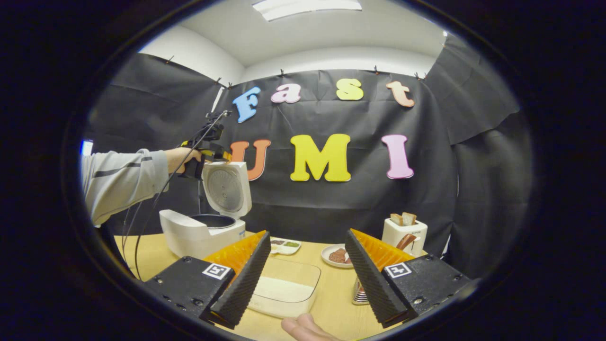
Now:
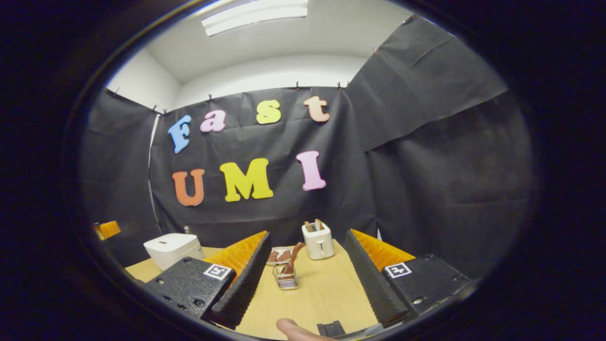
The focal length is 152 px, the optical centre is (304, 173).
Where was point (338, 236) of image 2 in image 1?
hidden
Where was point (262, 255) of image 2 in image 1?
on the gripper
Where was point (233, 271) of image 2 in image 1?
on the gripper
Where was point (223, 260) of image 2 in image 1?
on the gripper
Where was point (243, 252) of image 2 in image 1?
on the gripper
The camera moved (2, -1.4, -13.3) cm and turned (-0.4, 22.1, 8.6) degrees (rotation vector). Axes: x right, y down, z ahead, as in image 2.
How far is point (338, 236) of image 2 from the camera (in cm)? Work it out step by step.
Match in image 1: hidden, so can't triangulate
Estimated depth ≈ 84.2 cm
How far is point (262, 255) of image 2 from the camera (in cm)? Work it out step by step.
Match in image 1: it moves with the camera, so can't triangulate
Estimated depth ≈ 11.5 cm
